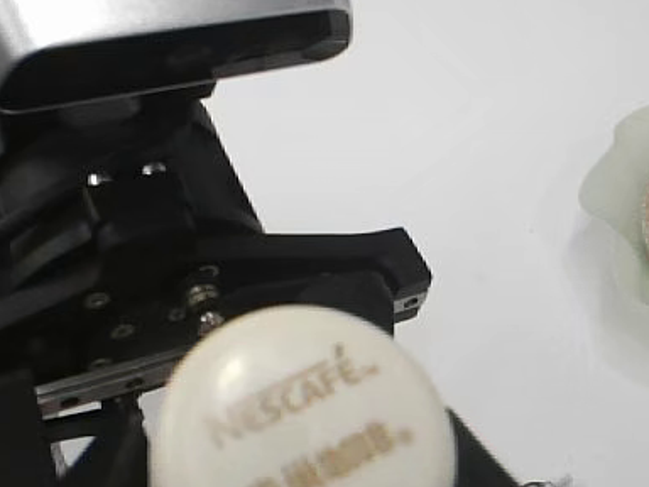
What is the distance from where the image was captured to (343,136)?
681mm

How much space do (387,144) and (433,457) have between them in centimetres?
58.9

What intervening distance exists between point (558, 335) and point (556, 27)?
31.9 cm

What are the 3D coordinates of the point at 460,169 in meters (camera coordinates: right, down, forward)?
(0.104, -0.056, 0.643)

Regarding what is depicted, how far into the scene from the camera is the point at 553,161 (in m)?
0.638

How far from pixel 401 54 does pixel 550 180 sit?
19.1 cm

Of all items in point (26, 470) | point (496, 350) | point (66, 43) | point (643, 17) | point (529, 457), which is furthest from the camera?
point (643, 17)

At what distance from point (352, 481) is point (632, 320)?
497 mm

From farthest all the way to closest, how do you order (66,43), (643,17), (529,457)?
(643,17) > (529,457) > (66,43)

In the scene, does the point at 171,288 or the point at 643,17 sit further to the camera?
the point at 643,17

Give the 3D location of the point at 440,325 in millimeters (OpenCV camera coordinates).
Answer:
(77, 54, 554)

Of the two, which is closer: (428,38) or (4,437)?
(4,437)

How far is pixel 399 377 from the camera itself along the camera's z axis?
0.095m

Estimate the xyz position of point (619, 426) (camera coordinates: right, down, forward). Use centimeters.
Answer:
(17.2, 10.8, 49.7)

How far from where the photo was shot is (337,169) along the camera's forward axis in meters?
0.656

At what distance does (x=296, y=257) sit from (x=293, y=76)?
56.2 cm

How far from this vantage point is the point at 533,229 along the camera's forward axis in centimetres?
59.9

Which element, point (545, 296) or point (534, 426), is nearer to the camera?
point (534, 426)

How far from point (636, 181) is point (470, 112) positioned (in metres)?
0.150

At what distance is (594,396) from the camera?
51.1cm

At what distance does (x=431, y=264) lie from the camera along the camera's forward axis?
58.8 cm

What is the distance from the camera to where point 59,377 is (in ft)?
0.616

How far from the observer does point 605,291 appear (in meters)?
0.560
